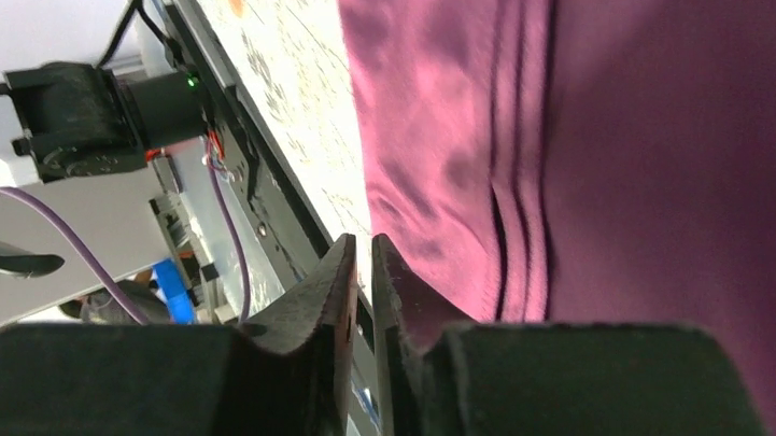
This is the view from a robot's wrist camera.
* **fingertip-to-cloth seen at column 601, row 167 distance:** 7.2 centimeters
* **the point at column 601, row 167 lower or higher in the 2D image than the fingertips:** higher
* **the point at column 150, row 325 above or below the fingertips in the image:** below
